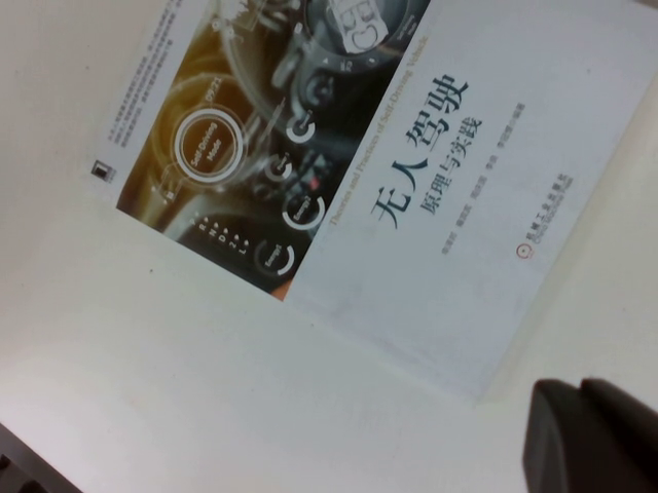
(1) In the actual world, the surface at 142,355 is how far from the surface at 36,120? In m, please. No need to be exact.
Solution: 0.15
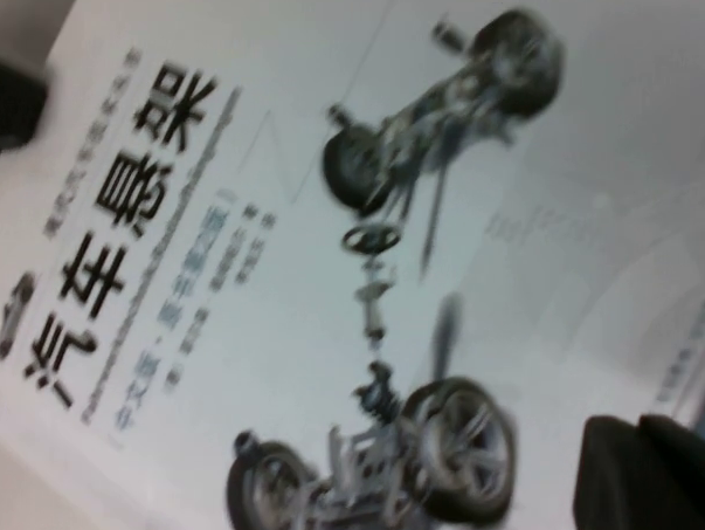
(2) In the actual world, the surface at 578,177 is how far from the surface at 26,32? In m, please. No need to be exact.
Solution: 0.23
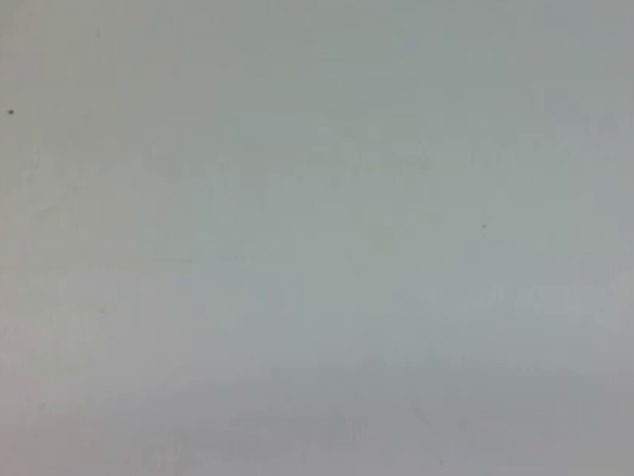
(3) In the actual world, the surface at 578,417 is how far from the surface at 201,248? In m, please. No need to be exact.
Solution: 0.16
